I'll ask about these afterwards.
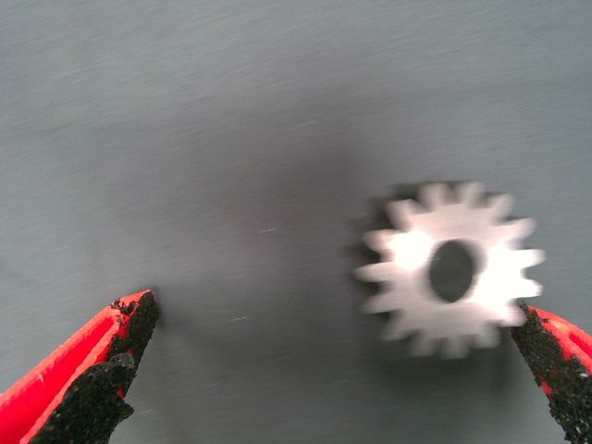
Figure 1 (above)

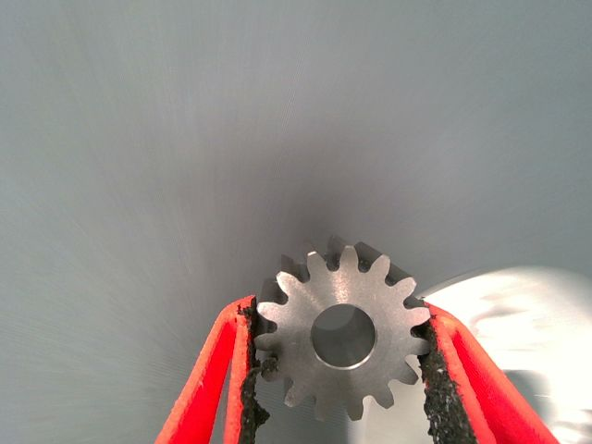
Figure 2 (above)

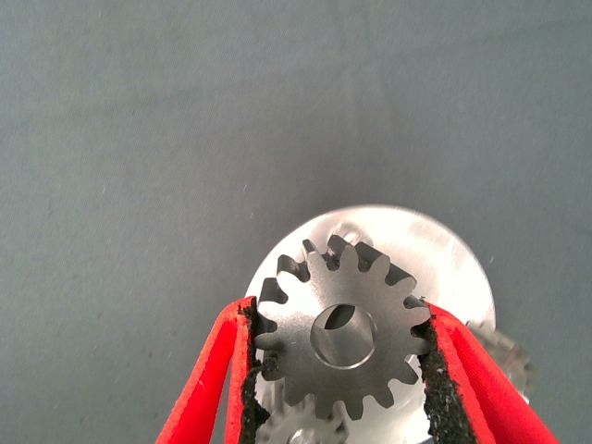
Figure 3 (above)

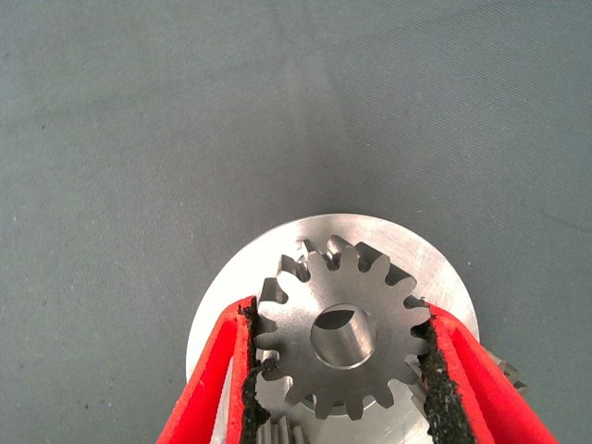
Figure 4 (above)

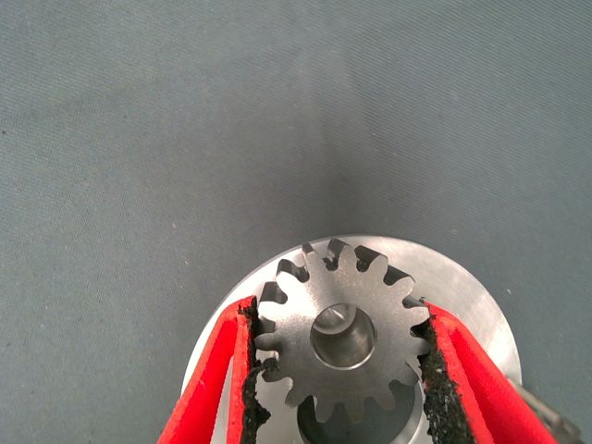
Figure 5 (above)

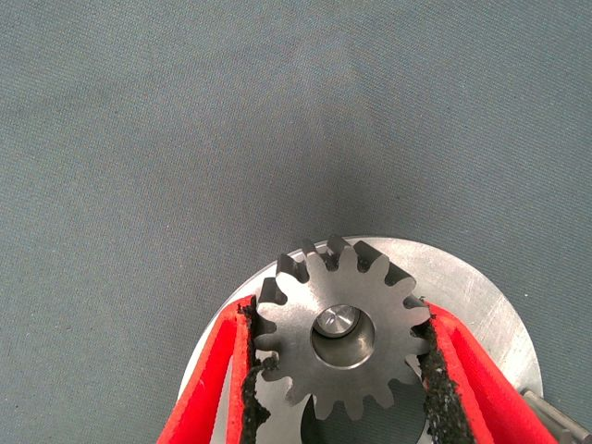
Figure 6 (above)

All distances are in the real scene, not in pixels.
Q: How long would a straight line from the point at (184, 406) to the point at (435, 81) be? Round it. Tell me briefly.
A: 13cm or so.
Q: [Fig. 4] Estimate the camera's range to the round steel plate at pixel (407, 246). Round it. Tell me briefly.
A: It's 17cm away.
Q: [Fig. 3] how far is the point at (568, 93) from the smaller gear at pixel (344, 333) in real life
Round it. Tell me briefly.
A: I'd say 20cm.
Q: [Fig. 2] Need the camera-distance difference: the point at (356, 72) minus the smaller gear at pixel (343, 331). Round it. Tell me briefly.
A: by 7cm
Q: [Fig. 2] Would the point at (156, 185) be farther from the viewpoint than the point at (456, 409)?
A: yes
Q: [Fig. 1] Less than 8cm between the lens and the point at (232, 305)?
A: no
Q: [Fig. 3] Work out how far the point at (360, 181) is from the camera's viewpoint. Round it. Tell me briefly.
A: That's 19cm.
